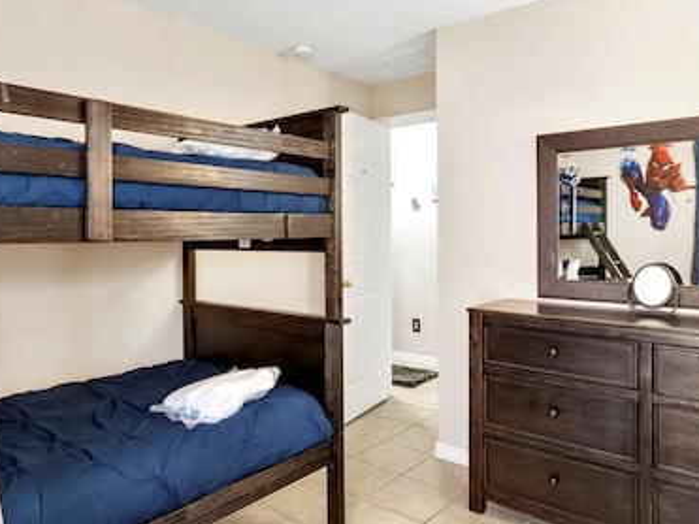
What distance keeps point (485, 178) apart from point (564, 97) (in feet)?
1.85

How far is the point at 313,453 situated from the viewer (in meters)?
2.35

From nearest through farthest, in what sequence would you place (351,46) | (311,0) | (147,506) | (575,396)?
(147,506)
(575,396)
(311,0)
(351,46)

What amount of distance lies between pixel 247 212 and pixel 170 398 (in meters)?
0.78

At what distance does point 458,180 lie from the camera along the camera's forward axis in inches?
125

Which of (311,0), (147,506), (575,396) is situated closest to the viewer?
(147,506)

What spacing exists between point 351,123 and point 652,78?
1937 millimetres

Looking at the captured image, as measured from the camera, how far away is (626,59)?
2629mm

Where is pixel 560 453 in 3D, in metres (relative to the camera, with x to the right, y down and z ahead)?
(0.91, 0.83, 2.39)

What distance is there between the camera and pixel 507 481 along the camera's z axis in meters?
2.55

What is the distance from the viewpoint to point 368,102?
449cm

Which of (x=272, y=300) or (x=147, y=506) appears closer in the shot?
(x=147, y=506)

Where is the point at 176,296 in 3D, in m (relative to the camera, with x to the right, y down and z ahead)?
(-1.02, 0.20, 3.18)

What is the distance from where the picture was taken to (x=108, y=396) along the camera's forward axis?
2.34 meters

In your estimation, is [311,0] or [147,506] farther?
[311,0]

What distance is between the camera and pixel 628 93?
2.63 meters

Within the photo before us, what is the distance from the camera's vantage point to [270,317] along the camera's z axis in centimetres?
260

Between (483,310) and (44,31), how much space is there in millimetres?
2468

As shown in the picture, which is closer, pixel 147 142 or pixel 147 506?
pixel 147 506

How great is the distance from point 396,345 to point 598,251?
305 cm

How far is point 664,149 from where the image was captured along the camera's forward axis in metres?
2.53

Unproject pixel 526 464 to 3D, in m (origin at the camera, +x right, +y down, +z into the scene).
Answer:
(0.79, 0.91, 2.49)

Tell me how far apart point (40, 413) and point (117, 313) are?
85 centimetres
